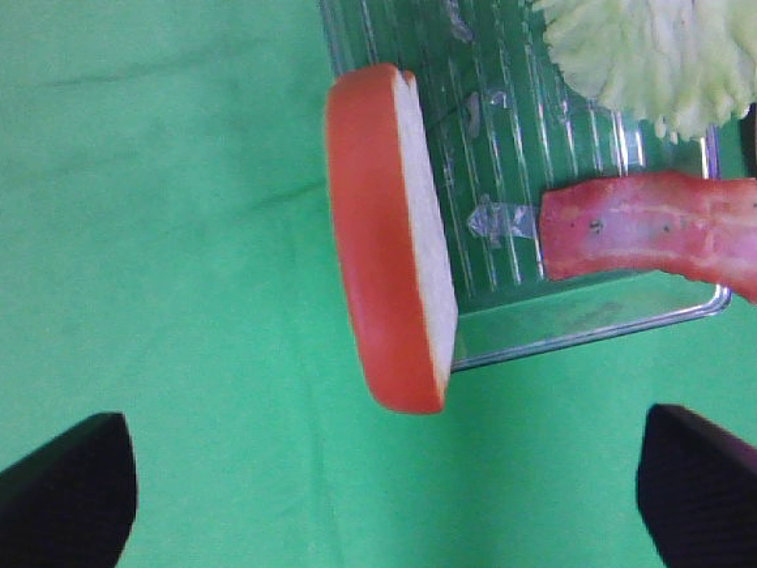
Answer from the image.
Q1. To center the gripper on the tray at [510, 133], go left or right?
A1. right

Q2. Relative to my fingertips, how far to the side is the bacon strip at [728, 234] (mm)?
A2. right by 128

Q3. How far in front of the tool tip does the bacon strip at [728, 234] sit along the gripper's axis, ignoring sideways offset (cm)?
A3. 12.6

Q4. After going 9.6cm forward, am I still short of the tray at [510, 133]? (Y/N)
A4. Y.

